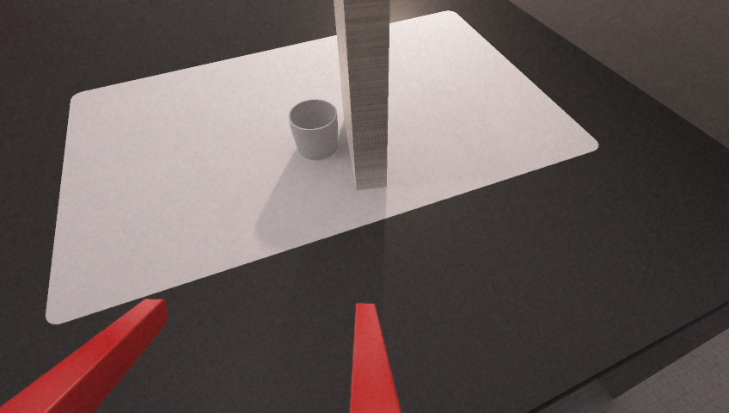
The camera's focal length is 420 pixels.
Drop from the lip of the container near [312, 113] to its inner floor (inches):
2 inches
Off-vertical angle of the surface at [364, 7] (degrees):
0 deg
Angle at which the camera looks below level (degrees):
51 deg
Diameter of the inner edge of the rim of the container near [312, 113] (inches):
2 inches
